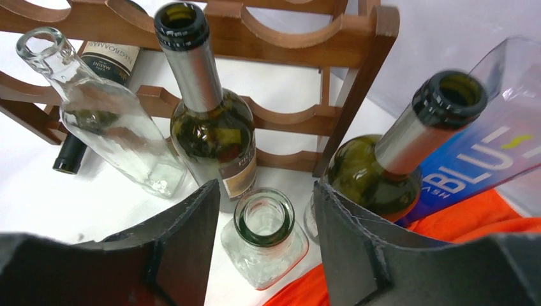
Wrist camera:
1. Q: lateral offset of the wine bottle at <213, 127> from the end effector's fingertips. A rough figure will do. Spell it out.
Forty-two millimetres to the left
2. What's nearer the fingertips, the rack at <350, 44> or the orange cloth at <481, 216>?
The rack
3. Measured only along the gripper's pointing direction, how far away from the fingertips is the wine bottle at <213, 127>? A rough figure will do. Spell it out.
Seventy-one millimetres
